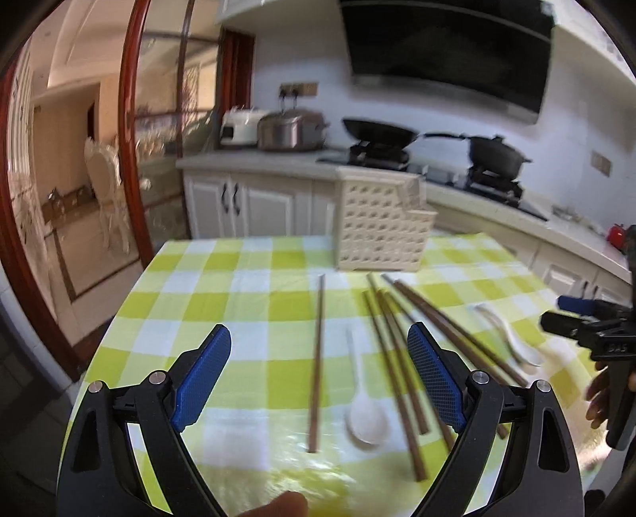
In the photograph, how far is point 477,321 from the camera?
0.936 ft

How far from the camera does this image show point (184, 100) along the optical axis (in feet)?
3.34

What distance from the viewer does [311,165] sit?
72.1cm

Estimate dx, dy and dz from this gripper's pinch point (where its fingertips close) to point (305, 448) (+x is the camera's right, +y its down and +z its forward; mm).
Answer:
(-12, 113, 23)

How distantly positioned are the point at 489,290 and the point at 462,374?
36.9 cm

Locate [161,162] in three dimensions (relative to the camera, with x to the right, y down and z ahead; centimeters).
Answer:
(-87.5, -55.4, 105.9)

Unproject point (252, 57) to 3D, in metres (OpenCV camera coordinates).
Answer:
(-0.437, -1.329, 1.126)

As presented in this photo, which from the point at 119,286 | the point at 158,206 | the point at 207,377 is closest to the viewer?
the point at 207,377

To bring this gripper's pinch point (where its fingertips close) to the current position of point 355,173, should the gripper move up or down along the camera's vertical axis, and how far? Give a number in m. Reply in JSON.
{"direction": "up", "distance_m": 0.176}

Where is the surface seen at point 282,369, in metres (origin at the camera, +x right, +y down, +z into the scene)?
(-0.036, 0.105, 0.222)

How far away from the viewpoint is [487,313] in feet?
0.96

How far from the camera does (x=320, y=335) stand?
265mm

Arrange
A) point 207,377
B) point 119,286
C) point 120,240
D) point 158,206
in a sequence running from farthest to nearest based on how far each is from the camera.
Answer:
point 120,240 > point 119,286 > point 158,206 > point 207,377

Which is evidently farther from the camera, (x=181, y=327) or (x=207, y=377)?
(x=181, y=327)

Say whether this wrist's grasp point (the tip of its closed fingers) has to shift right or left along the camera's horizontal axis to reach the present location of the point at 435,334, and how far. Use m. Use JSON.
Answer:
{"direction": "right", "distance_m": 0.141}

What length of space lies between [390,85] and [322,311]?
3.599 feet

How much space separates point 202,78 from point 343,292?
5.106 feet

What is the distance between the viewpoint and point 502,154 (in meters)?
0.58

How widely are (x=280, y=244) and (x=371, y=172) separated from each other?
20.5 cm

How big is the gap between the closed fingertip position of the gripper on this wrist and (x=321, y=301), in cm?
18.6

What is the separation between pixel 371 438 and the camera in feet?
0.50

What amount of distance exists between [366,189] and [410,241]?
11.3 centimetres

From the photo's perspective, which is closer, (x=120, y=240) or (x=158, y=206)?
(x=158, y=206)

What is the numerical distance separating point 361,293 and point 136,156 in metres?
1.28

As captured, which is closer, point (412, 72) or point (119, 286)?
point (412, 72)

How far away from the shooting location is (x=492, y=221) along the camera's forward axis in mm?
537

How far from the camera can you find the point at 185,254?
15.75 inches
